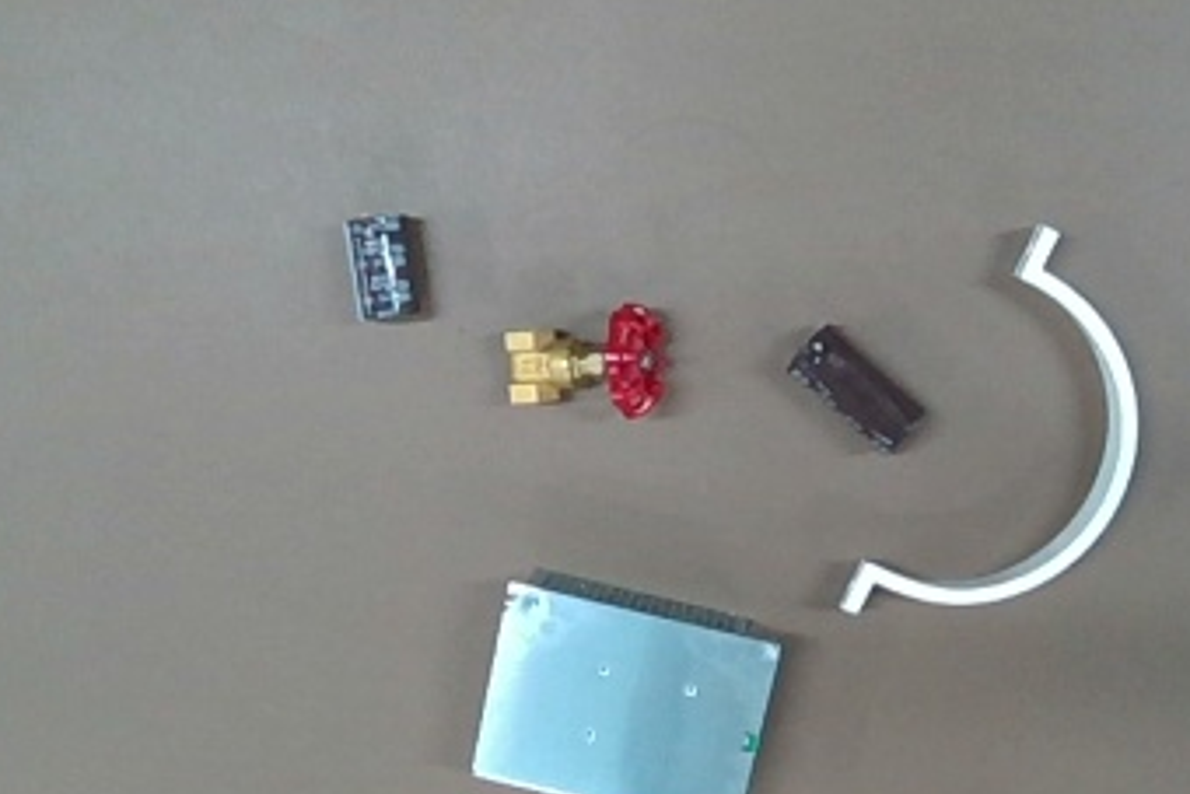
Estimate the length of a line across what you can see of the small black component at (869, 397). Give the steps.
Physical size ≈ 6.3 cm
Endpoints: (805, 342), (908, 431)
Apparent size = √((908 − 805)² + (431 − 342)²) = 136 px
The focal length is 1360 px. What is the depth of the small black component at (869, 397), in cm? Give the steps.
Distance from the camera = focal length × physical size / apparent size = 1360 × 6.3 / 136 = 63.0 cm
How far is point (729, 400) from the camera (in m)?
0.649
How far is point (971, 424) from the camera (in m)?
0.645
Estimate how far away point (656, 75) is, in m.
0.625
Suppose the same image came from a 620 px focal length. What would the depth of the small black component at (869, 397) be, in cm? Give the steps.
Distance from the camera = focal length × physical size / apparent size = 620 × 6.3 / 136 = 28.7 cm
